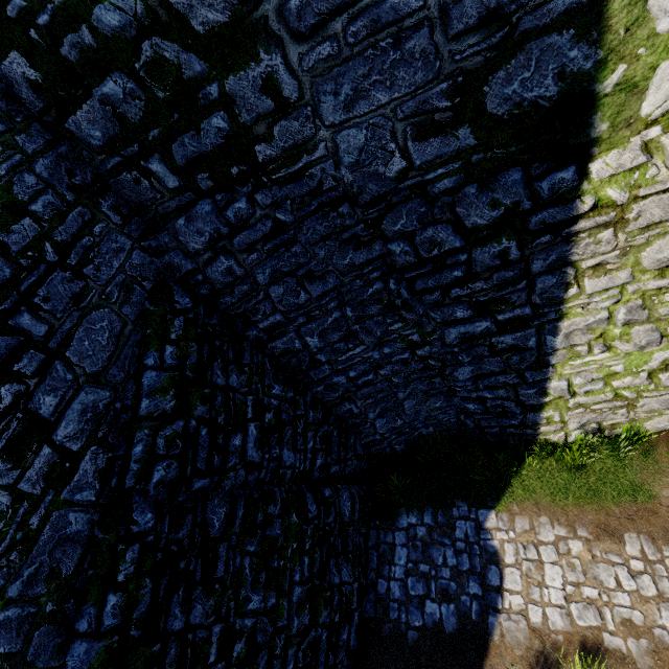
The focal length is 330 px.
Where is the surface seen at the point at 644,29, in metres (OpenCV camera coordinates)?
(2.70, -2.66, 2.92)

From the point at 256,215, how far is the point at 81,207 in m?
2.34

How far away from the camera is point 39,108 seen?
4195mm

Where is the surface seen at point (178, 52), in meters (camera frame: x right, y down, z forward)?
(-1.65, -2.97, 3.53)

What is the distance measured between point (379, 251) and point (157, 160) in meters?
3.32

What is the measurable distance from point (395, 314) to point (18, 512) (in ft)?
17.8

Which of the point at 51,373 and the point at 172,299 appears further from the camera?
the point at 172,299

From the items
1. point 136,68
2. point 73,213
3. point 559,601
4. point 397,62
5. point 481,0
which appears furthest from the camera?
point 559,601

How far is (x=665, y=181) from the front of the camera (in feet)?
12.0

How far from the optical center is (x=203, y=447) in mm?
4895

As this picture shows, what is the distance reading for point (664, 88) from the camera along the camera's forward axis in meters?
3.21

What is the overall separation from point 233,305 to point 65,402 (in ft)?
8.86

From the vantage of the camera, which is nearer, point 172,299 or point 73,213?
point 73,213

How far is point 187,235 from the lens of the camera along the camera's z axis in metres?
5.08

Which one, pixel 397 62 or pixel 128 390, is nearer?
pixel 397 62

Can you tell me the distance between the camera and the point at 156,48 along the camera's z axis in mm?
3523

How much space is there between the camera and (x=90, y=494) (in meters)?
4.09

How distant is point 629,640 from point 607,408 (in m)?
3.50

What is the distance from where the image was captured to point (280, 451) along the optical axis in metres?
6.07

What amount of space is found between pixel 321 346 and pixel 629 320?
4.81 m

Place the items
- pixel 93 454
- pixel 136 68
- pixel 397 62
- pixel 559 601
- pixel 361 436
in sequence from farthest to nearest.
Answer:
pixel 361 436, pixel 559 601, pixel 93 454, pixel 136 68, pixel 397 62

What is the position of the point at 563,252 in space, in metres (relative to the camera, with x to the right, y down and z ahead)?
(3.01, -1.08, 4.39)

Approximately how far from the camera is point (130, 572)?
158 inches
